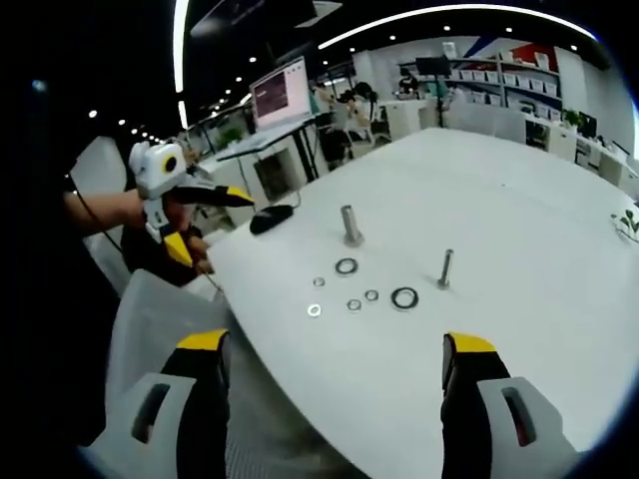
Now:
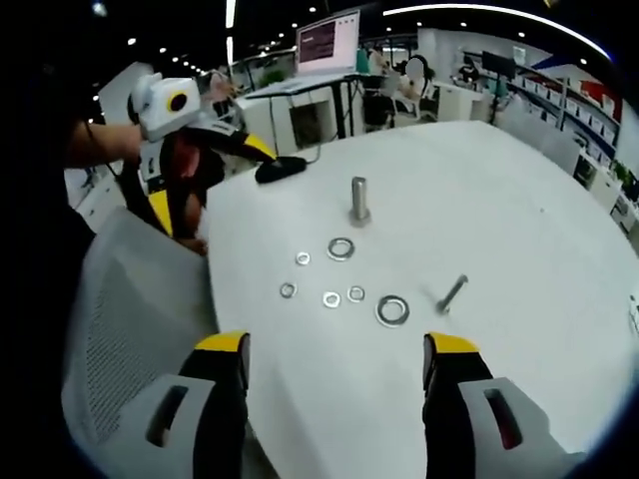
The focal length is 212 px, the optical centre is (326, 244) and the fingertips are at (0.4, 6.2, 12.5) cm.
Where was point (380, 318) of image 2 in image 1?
[396, 306]
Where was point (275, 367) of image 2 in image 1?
[317, 377]
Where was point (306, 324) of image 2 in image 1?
[338, 331]
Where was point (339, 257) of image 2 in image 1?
[348, 273]
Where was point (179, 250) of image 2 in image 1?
[198, 300]
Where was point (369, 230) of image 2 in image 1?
[365, 246]
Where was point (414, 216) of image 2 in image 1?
[398, 224]
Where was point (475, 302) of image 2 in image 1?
[468, 271]
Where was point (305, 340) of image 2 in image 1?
[341, 343]
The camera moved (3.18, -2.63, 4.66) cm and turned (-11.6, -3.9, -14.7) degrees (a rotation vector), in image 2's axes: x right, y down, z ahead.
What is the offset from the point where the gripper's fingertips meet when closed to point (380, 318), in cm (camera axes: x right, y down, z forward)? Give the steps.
Same point in image 1: (396, 306)
Lens distortion: small
Without the rotation = (396, 306) rotated by (11.6, 3.9, 14.7) degrees = (396, 280)
Shift in y = 280 - 318 = -38 px
Pixels from centre = 280 - 244 = 36 px
Depth = (focal length * move down - pixels from centre * move ahead) / shift = (212 * (-2.63) - 36 * 4.66) / (-38) = (-557.56 - 167.76) / (-38) = -725.32 / (-38) = 19.1 cm
Right of the camera: about 5.2 cm
Down from the camera: about 7.2 cm
Offset = (right, down, depth) - fingertips = (5.2, 7.2, 19.1) - (0.4, 6.2, 12.5) = (4.8, 1.0, 6.6) cm
Is that point where the fingertips would close? no
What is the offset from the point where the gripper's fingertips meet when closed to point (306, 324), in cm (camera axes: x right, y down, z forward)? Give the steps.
Same point in image 1: (338, 331)
Lens distortion: small
Without the rotation = (338, 331) rotated by (11.6, 3.9, 14.7) degrees = (335, 287)
Shift in y = 287 - 324 = -37 px
Pixels from centre = 287 - 244 = 43 px
Depth = (focal length * move down - pixels from centre * move ahead) / shift = (212 * (-2.63) - 43 * 4.66) / (-37) = (-557.56 - 200.38) / (-37) = -757.94 / (-37) = 20.5 cm
Right of the camera: about -2.1 cm
Down from the camera: about 8.2 cm
Offset = (right, down, depth) - fingertips = (-2.1, 8.2, 20.5) - (0.4, 6.2, 12.5) = (-2.5, 2.0, 8.0) cm
Is that point where the fingertips would close? no
